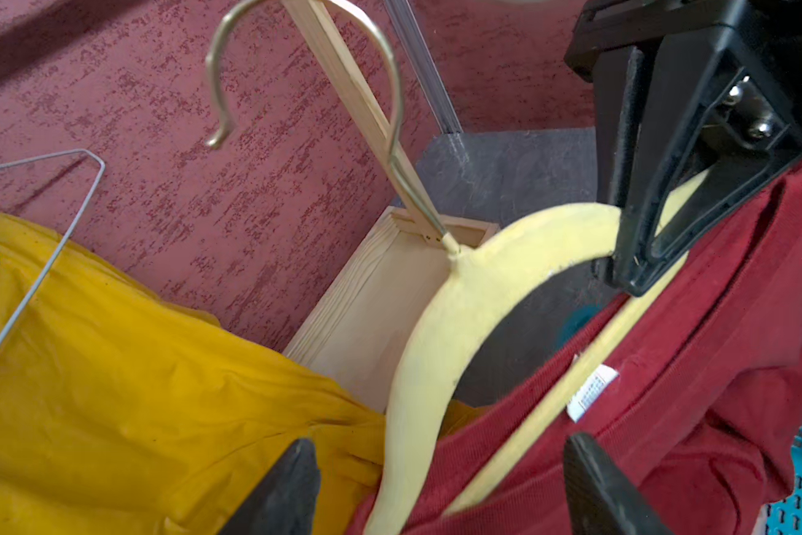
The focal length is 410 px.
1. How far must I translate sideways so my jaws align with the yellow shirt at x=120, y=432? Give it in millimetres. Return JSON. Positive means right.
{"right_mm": -294}
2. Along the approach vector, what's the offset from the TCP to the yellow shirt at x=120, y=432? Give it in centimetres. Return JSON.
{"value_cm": 19.4}
